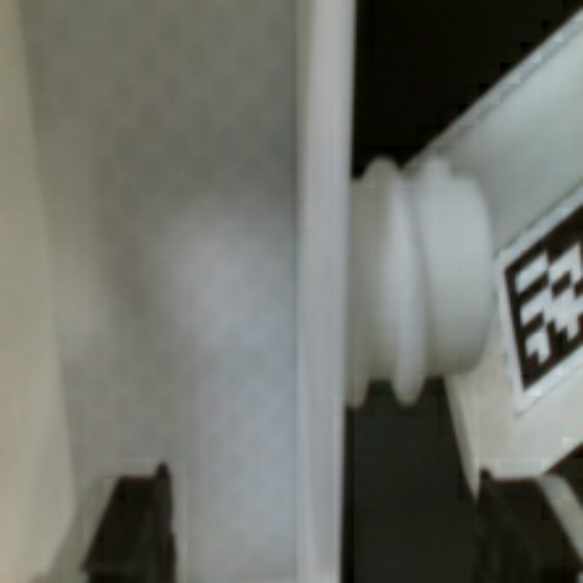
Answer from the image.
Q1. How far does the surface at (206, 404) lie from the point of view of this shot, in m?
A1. 0.108 m

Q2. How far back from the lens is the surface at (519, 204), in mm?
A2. 95 mm

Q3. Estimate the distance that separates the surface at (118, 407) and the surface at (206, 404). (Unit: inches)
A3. 0.9 in

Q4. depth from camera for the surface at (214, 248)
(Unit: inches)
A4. 4.0 in

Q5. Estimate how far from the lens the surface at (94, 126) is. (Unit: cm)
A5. 9.4 cm

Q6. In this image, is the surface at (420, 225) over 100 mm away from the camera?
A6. no

